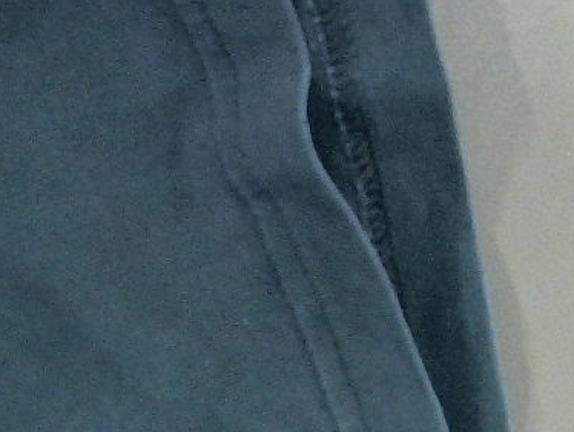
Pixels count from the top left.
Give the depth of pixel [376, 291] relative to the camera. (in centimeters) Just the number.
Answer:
13.1
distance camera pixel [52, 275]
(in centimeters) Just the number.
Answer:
13.5
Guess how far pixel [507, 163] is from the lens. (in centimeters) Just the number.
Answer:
14.3
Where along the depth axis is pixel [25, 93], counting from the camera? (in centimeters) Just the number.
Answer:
13.0
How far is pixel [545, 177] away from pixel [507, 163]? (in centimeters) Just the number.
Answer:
0.8
